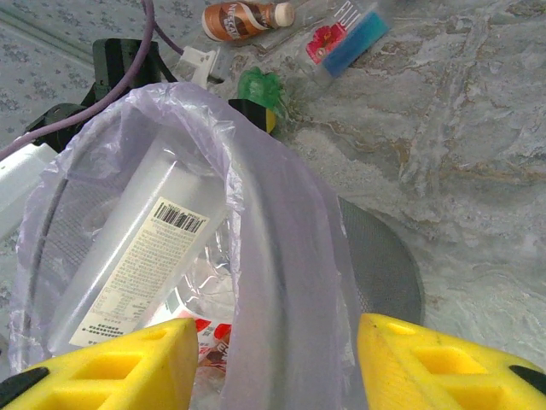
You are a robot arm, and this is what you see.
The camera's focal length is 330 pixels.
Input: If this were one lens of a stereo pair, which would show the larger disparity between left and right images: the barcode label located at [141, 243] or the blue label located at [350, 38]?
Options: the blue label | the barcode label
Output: the barcode label
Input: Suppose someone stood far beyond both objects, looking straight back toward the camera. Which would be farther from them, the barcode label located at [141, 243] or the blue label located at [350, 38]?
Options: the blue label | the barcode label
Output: the barcode label
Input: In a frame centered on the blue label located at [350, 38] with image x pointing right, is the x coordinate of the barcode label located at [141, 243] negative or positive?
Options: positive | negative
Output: negative
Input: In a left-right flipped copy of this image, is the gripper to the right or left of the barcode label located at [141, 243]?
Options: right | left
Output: left
